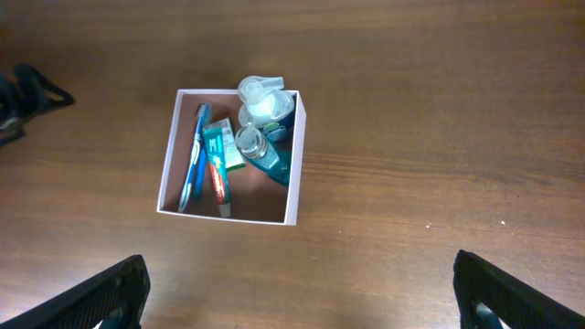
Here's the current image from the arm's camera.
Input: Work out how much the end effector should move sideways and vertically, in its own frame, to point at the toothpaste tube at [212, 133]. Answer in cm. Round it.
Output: 13 cm left, 8 cm down.
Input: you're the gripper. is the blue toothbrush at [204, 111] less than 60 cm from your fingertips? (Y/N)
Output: Y.
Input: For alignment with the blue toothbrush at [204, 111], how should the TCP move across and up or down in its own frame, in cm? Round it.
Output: 15 cm left, 6 cm down.
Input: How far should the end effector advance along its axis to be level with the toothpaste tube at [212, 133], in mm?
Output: 380 mm.
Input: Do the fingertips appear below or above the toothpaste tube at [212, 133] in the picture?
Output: Below.
